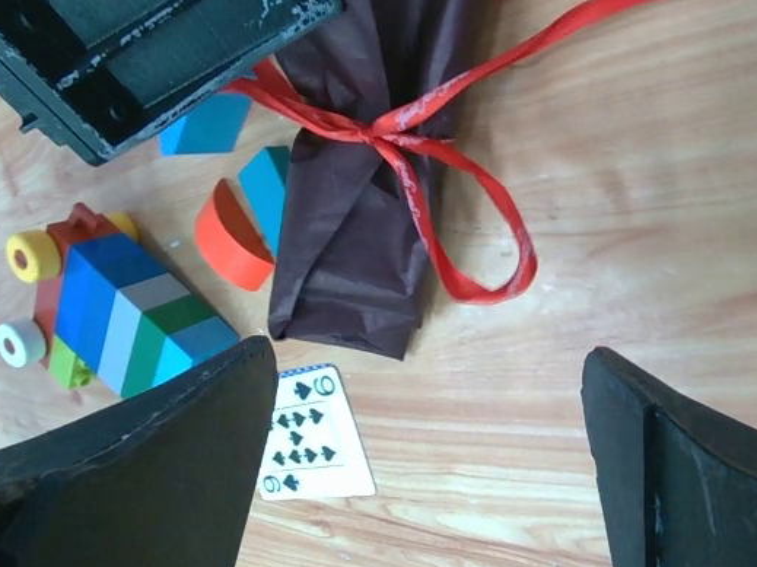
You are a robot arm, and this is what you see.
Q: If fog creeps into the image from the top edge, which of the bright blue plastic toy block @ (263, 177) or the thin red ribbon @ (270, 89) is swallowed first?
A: the thin red ribbon
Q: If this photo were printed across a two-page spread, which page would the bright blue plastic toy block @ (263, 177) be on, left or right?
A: left
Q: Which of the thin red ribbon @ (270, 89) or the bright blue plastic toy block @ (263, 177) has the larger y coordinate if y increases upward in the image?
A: the thin red ribbon
